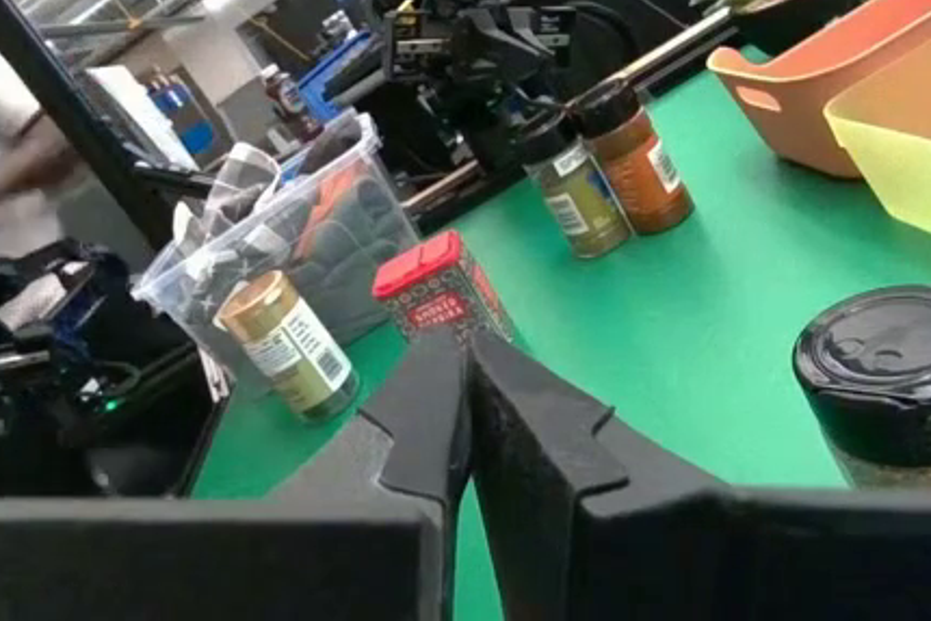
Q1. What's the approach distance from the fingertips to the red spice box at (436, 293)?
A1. 13.1 in

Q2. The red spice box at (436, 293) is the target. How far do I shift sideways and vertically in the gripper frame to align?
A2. right by 0.6 in, down by 5.8 in

